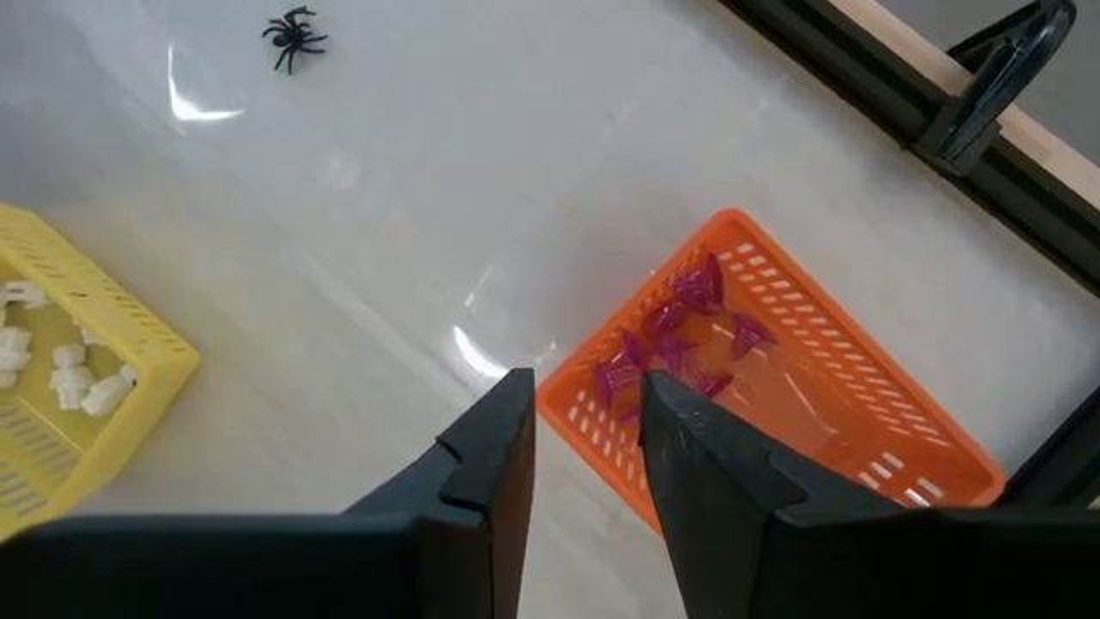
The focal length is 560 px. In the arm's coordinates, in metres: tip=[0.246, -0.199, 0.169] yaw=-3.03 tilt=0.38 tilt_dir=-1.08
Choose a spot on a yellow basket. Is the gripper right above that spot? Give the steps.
Yellow basket: pixel (66, 449)
Spot straight below the gripper: (619, 343)
Offset right in the image ≈ -0.296 m
Offset up in the image ≈ -0.061 m
Image right, in the arm's axes = (cos(yaw), sin(yaw)) = (cos(-3.03), sin(-3.03)) = (-0.994, -0.111)
Image up, in the arm's axes = (-sin(yaw), cos(yaw)) = (0.111, -0.994)
Move = offset right * image right + offset up * image up = -0.296 * (-0.994, -0.111) + (-0.061) * (0.111, -0.994) = (0.287, 0.093) m
New position = tip + move = (0.246, -0.199) + (0.287, 0.093) = (0.533, -0.106) m
Distance to move = sqrt(0.287^2 + 0.093^2) = 0.302 m
Lined up (within 0.02 m)? 0.302 >= 0.02, so no
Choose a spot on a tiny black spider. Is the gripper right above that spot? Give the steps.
Tiny black spider: pixel (296, 35)
Spot straight below the gripper: (619, 343)
Offset right in the image ≈ -0.163 m
Offset up in the image ≈ 0.155 m
Image right, in the arm's axes = (cos(yaw), sin(yaw)) = (cos(-3.03), sin(-3.03)) = (-0.994, -0.111)
Image up, in the arm's axes = (-sin(yaw), cos(yaw)) = (0.111, -0.994)
Move = offset right * image right + offset up * image up = -0.163 * (-0.994, -0.111) + 0.155 * (0.111, -0.994) = (0.179, -0.136) m
New position = tip + move = (0.246, -0.199) + (0.179, -0.136) = (0.425, -0.335) m
Distance to move = sqrt(0.179^2 + (-0.136)^2) = 0.225 m
Lined up (within 0.02 m)? 0.225 >= 0.02, so no
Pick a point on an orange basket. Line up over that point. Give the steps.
Orange basket: pixel (815, 386)
Spot straight below the gripper: (619, 343)
Offset right in the image ≈ 0.092 m
Offset up in the image ≈ -0.020 m
Image right, in the arm's axes = (cos(yaw), sin(yaw)) = (cos(-3.03), sin(-3.03)) = (-0.994, -0.111)
Image up, in the arm's axes = (-sin(yaw), cos(yaw)) = (0.111, -0.994)
Move = offset right * image right + offset up * image up = 0.092 * (-0.994, -0.111) + (-0.020) * (0.111, -0.994) = (-0.094, 0.010) m
New position = tip + move = (0.246, -0.199) + (-0.094, 0.010) = (0.152, -0.189) m
Distance to move = sqrt((-0.094)^2 + 0.010^2) = 0.095 m
Lined up before moving (within 0.02 m)? 0.095 >= 0.02, so no
